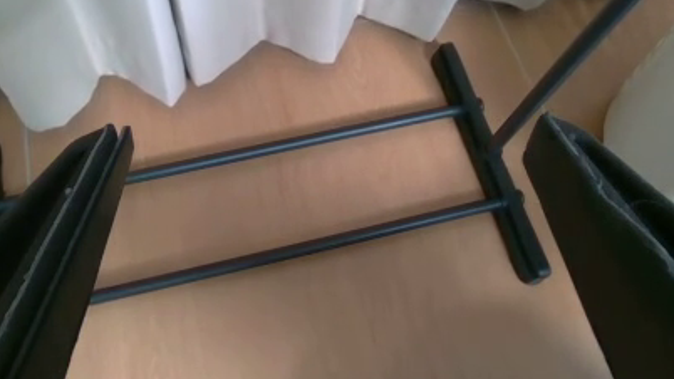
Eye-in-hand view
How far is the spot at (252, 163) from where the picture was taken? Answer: around 84.1 cm
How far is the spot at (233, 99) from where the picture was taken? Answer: around 88.1 cm
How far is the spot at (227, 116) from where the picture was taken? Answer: around 86.6 cm
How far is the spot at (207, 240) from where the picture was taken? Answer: around 78.6 cm
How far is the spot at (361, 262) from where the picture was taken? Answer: around 80.2 cm
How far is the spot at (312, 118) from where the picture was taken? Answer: around 88.3 cm
